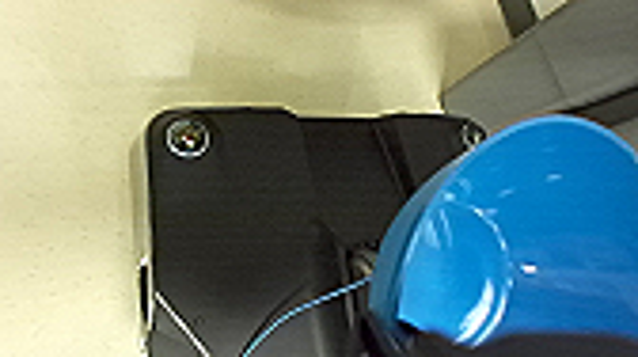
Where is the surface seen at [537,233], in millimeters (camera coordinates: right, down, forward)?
(123, 31, 193)

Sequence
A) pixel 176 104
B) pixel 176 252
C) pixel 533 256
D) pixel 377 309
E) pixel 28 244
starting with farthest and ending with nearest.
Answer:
pixel 176 104
pixel 28 244
pixel 176 252
pixel 533 256
pixel 377 309

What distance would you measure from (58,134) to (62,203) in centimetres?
14.1

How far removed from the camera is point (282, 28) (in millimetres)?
952

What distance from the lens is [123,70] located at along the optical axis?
2.513 feet

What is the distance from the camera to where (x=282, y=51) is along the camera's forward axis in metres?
0.939

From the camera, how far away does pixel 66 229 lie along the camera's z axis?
0.652 m

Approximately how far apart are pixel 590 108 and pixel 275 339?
2.813 ft

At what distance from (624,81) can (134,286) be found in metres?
1.079

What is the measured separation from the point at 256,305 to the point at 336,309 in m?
0.100

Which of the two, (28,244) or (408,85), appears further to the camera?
(408,85)

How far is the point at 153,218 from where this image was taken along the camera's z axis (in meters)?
0.436

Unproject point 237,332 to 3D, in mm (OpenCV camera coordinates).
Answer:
(-99, 186, 414)

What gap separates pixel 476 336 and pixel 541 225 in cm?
7.2

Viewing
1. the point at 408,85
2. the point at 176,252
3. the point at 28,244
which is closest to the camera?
the point at 176,252

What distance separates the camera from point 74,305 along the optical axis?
62.7 cm

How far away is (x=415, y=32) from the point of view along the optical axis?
1.148 metres

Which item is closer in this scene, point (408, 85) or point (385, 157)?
point (385, 157)

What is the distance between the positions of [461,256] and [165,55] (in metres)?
0.828

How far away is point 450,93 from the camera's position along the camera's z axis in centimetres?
107.8

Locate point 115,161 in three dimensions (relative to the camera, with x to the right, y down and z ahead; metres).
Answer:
(-0.421, -0.035, 0.712)

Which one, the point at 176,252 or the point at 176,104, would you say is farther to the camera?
the point at 176,104

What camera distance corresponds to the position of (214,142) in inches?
19.47
